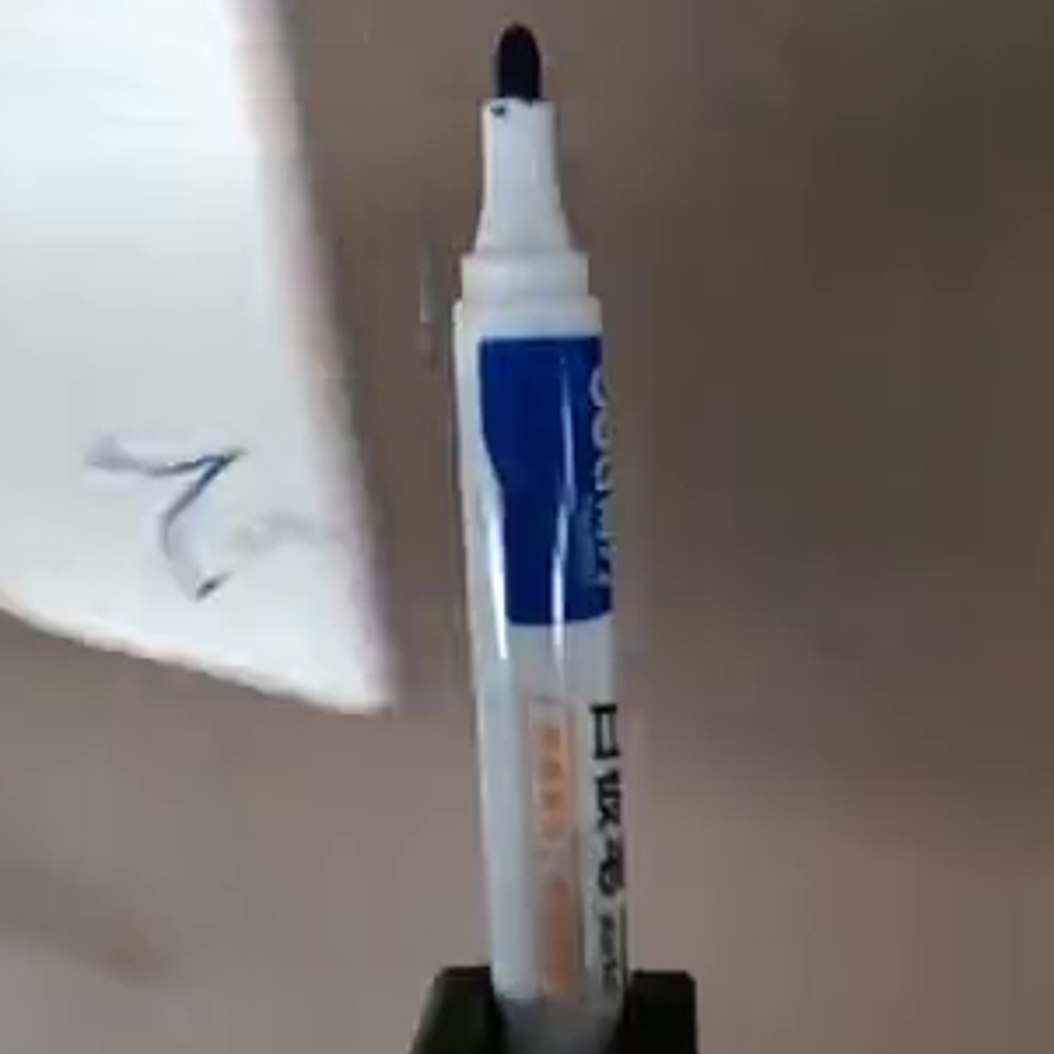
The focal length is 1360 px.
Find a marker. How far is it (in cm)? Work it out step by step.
Location: (530, 327)
Opposite edges: (475, 680), (614, 672)
Size in the image = sqrt((614 - 475)^2 + (680 - 672)^2) = 139 px
Actual size ≈ 1.3 cm
Depth = focal length * actual size / size in the image = 1360 * 1.3 / 139 = 12.7 cm
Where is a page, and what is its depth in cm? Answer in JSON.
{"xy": [33, 57], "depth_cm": 28.3}
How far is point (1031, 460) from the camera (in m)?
0.248
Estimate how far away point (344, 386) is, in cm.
31.2
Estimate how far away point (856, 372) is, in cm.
25.3
